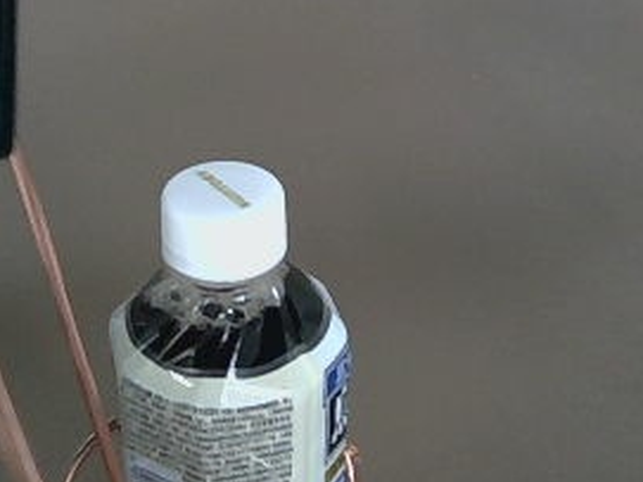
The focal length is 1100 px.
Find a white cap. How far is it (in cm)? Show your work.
Location: (224, 207)
Edge pixels: (162, 222), (285, 222)
Size in the image = 285 - 162 = 123 px
Actual size ≈ 3.0 cm
Distance = focal length * actual size / size in the image = 1100 * 3.0 / 123 = 26.8 cm
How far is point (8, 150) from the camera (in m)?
0.178
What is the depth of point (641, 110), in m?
0.745
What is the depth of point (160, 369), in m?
0.269
